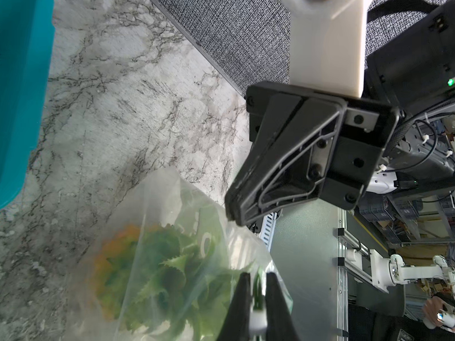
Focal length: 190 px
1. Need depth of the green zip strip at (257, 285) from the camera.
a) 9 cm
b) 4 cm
a) 9 cm
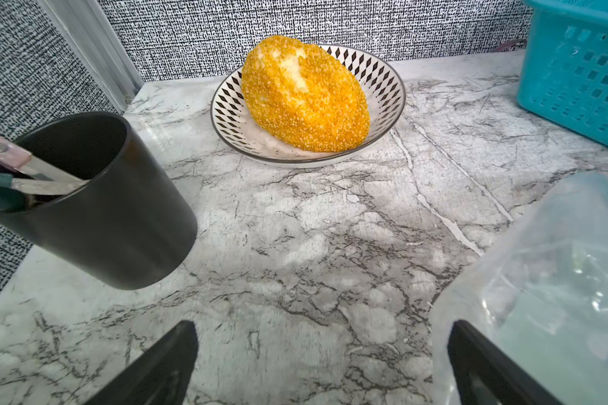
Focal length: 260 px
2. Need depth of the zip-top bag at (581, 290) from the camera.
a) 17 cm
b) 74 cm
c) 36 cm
a) 17 cm
